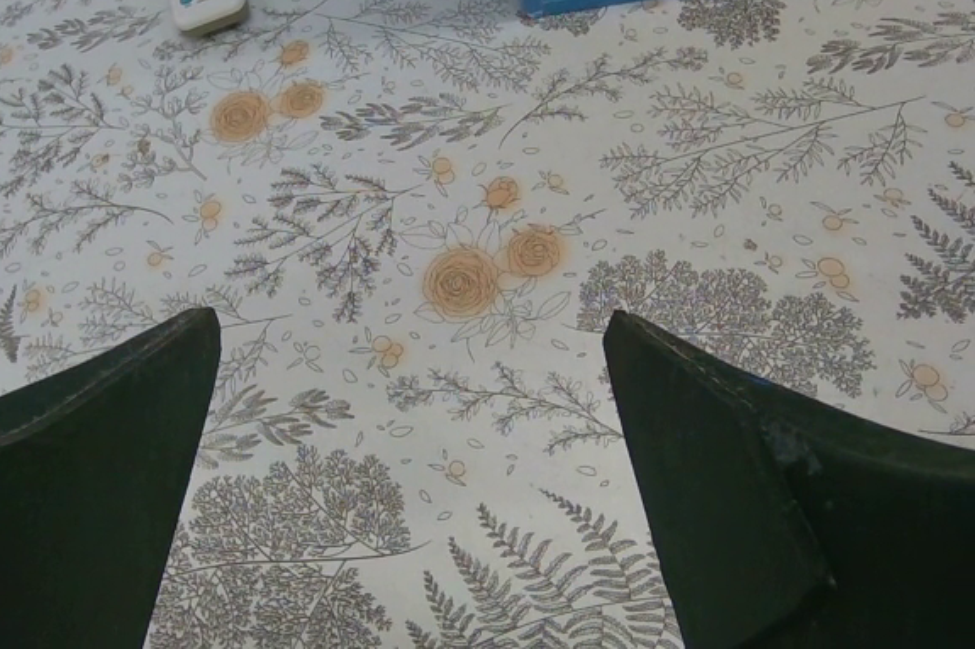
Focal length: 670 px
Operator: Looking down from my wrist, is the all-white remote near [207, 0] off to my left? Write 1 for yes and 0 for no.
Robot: 1
